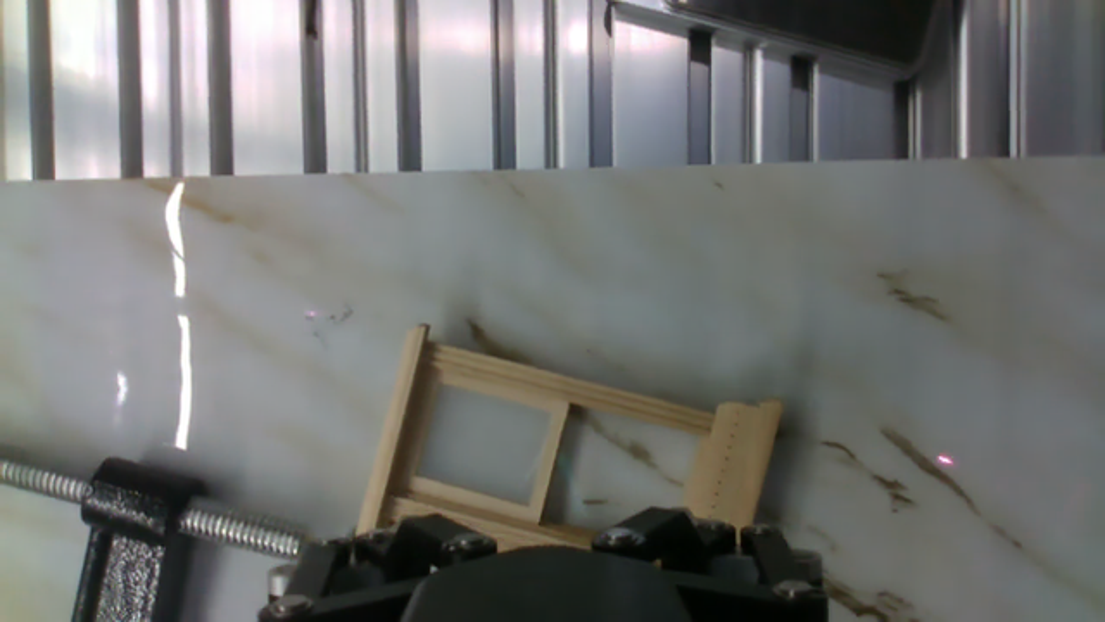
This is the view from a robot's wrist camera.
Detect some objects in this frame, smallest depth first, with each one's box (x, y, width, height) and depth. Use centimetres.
- wooden frame: [357, 325, 425, 224]; 29.7 cm
- black metal clamp: [73, 458, 131, 164]; 31.6 cm

